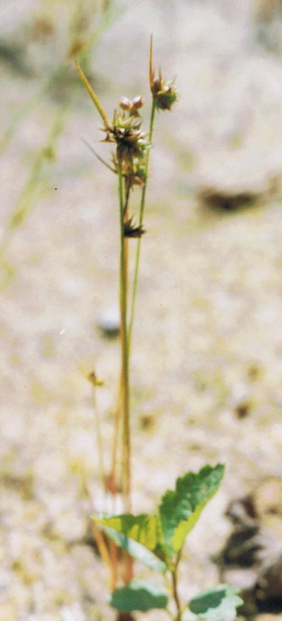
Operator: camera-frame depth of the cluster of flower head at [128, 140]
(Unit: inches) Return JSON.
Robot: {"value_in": 8.2}
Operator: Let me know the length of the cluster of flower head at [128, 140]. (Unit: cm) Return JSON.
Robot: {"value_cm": 2.2}
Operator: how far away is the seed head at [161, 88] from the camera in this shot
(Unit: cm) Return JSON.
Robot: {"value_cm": 21.8}
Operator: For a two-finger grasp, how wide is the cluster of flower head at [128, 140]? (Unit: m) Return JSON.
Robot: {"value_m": 0.011}
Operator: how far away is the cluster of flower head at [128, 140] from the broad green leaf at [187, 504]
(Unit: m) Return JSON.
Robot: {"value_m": 0.107}
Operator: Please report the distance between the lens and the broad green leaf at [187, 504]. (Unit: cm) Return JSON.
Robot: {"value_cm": 24.6}
